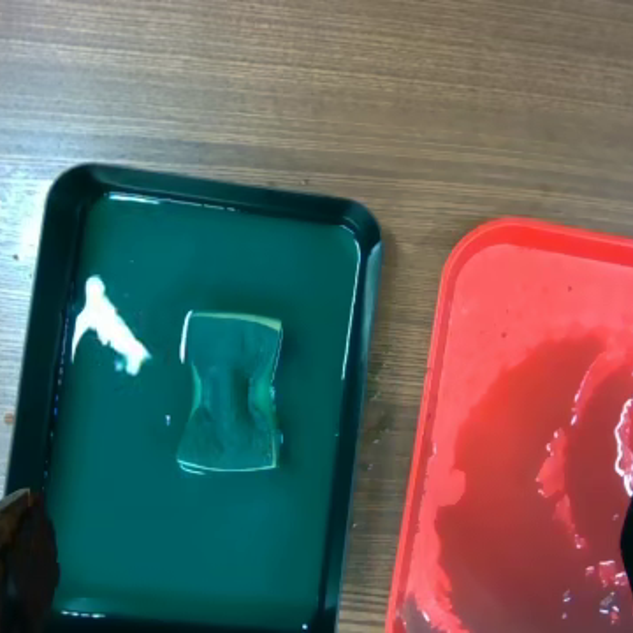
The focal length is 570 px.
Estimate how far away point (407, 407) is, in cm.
36.3
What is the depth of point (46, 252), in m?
0.32
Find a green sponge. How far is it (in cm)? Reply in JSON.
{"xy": [231, 341], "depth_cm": 32.7}
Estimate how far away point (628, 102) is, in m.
0.38
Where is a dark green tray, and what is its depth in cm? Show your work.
Position in the image: (208, 213)
Endpoints: (19, 391), (358, 432)
Span in pixels = sqrt((358 - 19)**2 + (432 - 391)**2) = 341 px
True span ~ 19.2 cm
Depth = focal length * true span / span in pixels = 570 * 19.2 / 341 = 32.1 cm
